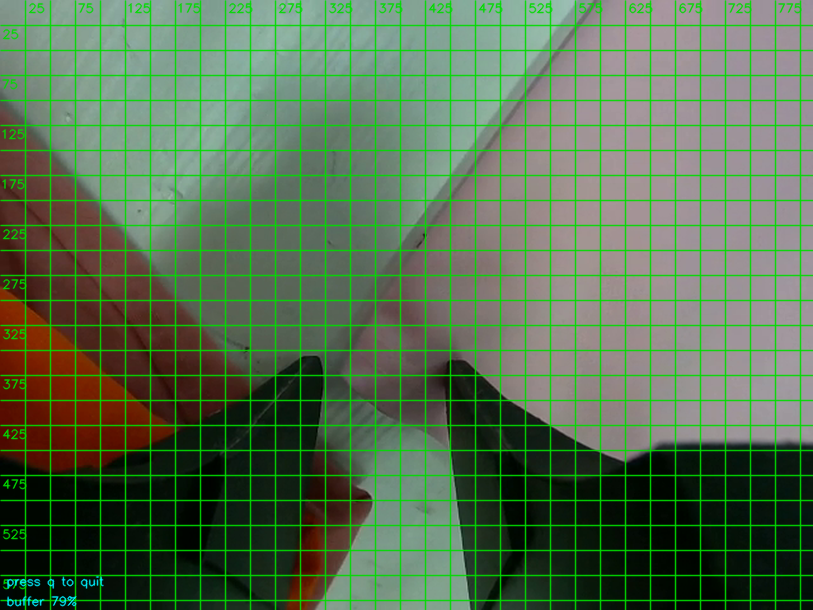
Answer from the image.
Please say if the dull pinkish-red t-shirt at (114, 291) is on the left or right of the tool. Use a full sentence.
To line up with the dull pinkish-red t-shirt at (114, 291), the gripper must shift left.
